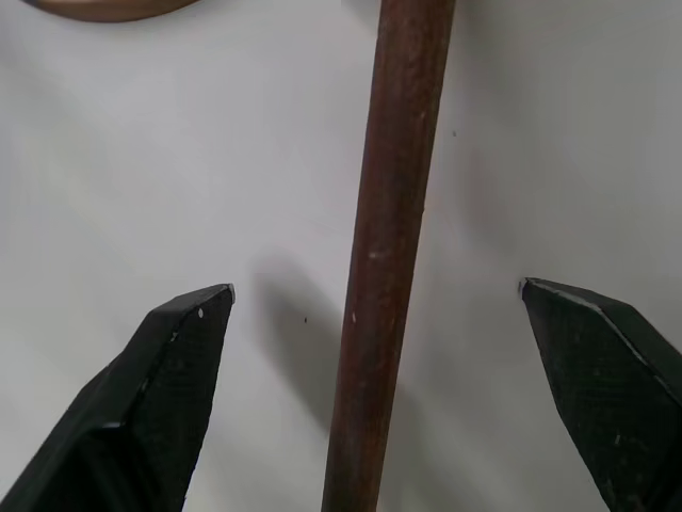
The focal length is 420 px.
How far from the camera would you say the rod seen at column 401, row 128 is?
Roughly 7.3 cm
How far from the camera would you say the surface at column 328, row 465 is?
Roughly 9.1 cm
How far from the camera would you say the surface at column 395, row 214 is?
Roughly 7.6 cm
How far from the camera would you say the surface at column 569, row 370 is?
Roughly 8.1 cm
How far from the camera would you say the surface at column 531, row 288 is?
Roughly 9.5 cm
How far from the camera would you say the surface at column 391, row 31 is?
Roughly 7.1 cm
